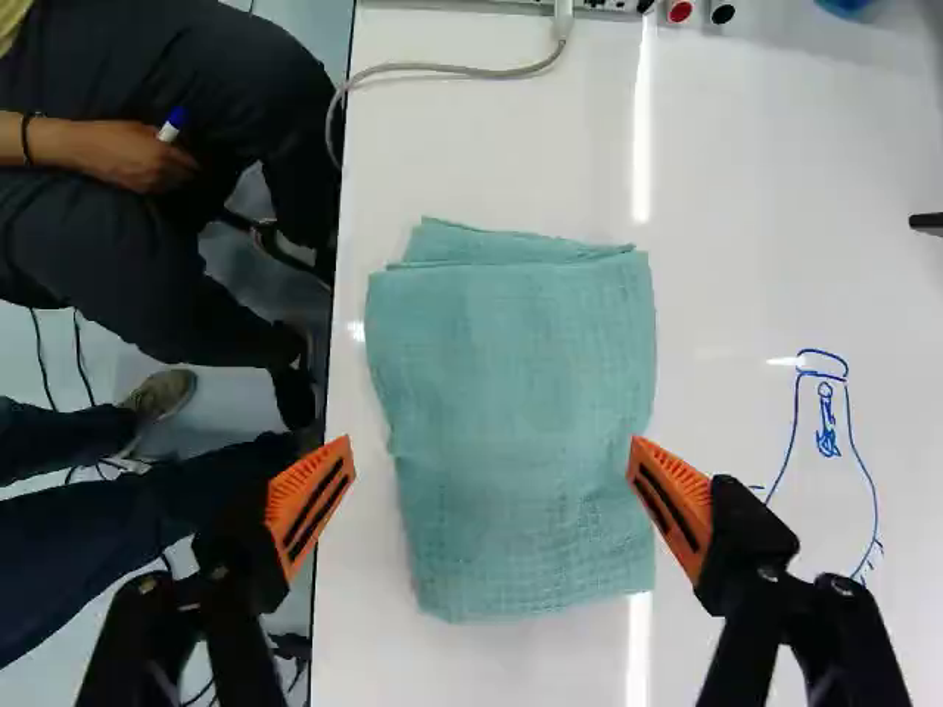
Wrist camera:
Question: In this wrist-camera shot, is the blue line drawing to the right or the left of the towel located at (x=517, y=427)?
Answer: right

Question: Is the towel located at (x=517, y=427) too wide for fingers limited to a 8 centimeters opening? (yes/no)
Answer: yes

